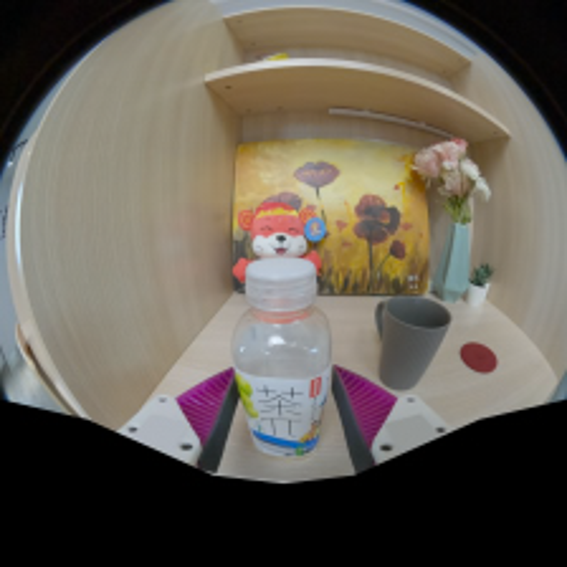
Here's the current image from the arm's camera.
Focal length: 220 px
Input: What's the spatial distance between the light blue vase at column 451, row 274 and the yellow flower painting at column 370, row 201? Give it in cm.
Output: 27.4cm.
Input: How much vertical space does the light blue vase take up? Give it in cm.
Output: 18.5cm.
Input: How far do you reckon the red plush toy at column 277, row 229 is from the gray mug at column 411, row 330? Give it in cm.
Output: 30.9cm.
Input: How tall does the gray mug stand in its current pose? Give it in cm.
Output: 10.6cm.
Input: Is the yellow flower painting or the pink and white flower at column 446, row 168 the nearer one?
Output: The pink and white flower.
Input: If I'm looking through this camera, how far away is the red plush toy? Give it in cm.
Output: 42.3cm.
